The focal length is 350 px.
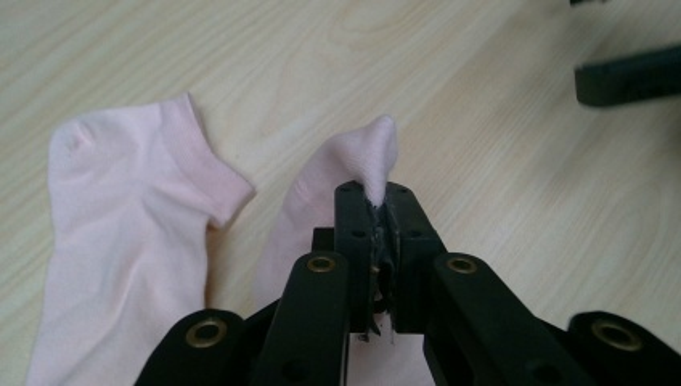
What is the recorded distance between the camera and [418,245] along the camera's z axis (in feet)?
0.258

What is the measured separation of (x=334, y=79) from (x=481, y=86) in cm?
8.9

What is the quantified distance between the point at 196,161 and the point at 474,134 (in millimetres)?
153

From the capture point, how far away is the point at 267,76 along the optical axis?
7.89 inches

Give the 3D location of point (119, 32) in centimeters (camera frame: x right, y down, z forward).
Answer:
(-12.9, -9.4, 20.2)

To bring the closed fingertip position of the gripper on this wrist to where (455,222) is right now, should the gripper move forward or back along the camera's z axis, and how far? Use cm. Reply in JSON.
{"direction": "forward", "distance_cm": 6.9}

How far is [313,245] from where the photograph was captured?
9.0cm

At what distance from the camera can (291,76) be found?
202 mm

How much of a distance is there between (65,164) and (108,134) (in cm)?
2.5

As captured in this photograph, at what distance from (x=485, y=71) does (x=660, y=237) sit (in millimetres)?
133

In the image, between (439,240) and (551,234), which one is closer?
(439,240)

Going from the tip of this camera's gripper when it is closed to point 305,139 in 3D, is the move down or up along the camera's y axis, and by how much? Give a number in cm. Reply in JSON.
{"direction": "up", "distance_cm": 3.7}

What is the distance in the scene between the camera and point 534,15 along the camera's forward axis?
232mm

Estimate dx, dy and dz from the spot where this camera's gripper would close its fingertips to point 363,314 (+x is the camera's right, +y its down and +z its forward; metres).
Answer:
(-0.004, 0.020, -0.033)

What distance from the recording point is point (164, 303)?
0.159m

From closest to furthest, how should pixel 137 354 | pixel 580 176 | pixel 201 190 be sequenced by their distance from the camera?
pixel 137 354
pixel 201 190
pixel 580 176

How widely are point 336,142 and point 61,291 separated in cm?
14.3

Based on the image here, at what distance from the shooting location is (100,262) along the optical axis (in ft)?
0.533

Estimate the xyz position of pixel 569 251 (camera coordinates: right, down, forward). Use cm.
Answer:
(12.1, 3.1, 18.3)

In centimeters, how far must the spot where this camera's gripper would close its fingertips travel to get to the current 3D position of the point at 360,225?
2.8

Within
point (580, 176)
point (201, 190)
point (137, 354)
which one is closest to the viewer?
point (137, 354)

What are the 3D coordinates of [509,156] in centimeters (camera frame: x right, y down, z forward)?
(9.6, -2.1, 19.7)

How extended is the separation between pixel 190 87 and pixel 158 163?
48 mm

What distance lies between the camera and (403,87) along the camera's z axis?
20.6cm

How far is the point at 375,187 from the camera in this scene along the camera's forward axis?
0.107 metres

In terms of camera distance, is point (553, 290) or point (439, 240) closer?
point (439, 240)
